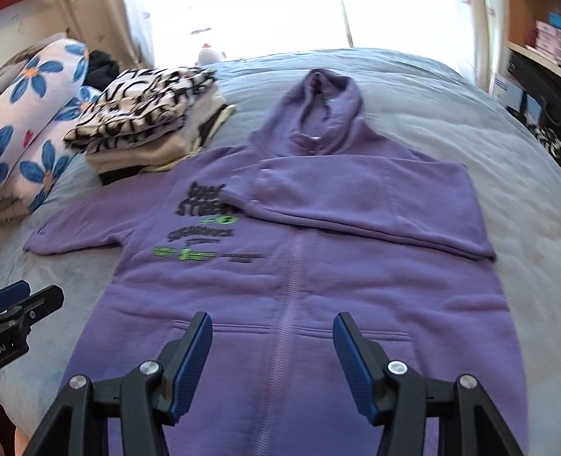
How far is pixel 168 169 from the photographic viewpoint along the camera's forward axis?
0.462 metres

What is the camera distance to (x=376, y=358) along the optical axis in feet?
0.253

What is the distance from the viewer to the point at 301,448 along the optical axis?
0.138 metres

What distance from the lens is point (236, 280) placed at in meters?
0.262

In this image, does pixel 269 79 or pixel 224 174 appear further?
pixel 269 79

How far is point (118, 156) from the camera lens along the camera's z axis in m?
0.440

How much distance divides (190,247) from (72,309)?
0.203 m

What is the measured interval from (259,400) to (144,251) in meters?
0.230

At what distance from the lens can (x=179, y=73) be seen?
1.585ft

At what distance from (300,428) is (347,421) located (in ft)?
0.120

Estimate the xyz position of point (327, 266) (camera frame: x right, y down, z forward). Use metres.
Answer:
(0.049, 0.039, 0.263)

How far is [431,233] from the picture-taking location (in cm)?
27.0

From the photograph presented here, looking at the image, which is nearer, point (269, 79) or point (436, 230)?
point (436, 230)

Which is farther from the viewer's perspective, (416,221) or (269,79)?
(269,79)

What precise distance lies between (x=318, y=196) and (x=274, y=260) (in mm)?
112

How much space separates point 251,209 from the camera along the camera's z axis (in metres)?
0.332

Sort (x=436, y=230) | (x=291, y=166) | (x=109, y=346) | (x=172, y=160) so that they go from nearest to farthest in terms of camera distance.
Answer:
(x=109, y=346)
(x=436, y=230)
(x=291, y=166)
(x=172, y=160)

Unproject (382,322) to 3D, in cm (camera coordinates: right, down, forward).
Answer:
(9.3, 8.3, 20.9)

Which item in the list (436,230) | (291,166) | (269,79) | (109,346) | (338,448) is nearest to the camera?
(338,448)

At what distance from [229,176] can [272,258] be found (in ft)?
0.577

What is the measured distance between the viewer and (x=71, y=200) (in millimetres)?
464

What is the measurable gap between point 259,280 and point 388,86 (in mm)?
645

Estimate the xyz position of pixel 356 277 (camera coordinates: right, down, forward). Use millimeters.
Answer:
(76, 49, 249)
